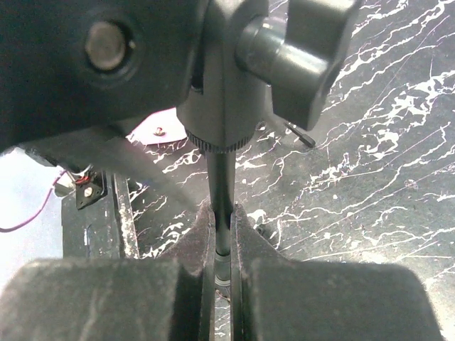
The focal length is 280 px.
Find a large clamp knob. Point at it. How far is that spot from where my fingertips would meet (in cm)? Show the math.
Where the fingertips would meet: at (225, 210), depth ≈ 14.9 cm
Large clamp knob: at (297, 58), depth ≈ 6.1 cm
Ahead = object depth - fingertip depth = 6.1 - 14.9 = -8.8 cm
Right of the fingertips ≈ 1.7 cm
Down from the fingertips ≈ -4.5 cm
Total distance = sqrt(ahead^2 + right^2 + down^2) = sqrt((-8.8)^2 + 1.7^2 + (-4.5)^2) = 10.0 cm
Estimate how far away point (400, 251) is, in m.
0.286
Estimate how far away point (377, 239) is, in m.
0.301
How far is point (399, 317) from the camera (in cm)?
3.0
